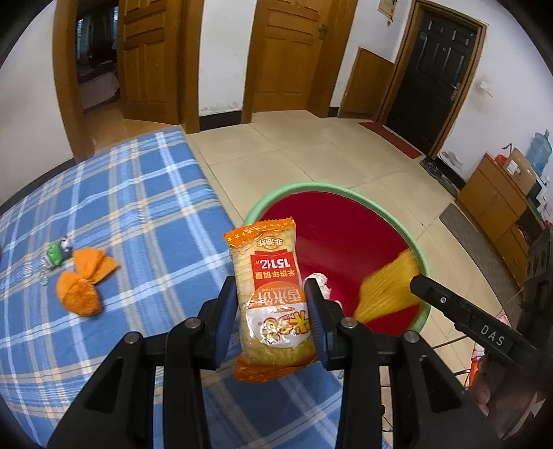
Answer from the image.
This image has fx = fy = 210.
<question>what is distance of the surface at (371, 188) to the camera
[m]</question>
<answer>Somewhere near 1.283 meters.</answer>
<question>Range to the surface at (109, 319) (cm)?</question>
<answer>12.6 centimeters from the camera.</answer>
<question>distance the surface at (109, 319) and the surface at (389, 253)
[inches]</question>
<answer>~14.2 inches</answer>
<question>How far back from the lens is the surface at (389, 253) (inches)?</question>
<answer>11.6 inches from the camera.</answer>
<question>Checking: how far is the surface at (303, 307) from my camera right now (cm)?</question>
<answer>Roughly 10.4 centimeters from the viewpoint.</answer>
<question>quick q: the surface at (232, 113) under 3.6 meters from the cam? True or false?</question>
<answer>True</answer>
